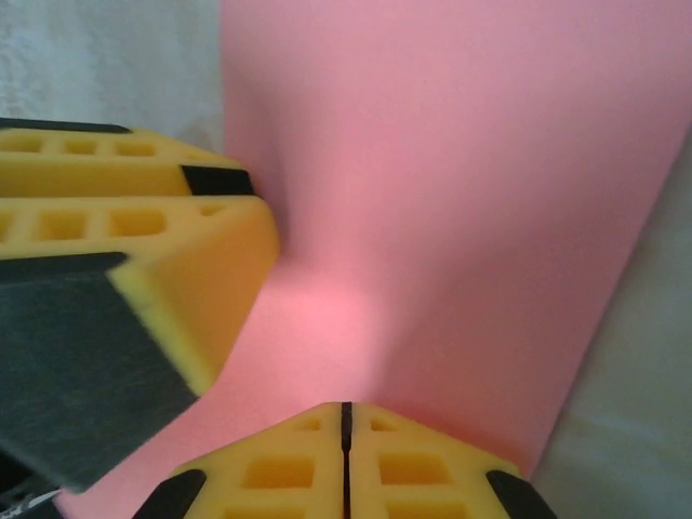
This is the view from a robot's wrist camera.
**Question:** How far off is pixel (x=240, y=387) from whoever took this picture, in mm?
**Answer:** 147 mm.

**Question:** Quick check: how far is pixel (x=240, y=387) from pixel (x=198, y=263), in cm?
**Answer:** 8 cm.

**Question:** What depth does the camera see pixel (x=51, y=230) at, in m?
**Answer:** 0.07 m.

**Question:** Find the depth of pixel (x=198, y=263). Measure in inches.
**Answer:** 3 in.

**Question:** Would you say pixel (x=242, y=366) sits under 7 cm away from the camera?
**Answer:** No.

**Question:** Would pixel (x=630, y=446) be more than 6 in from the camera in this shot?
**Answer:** No.

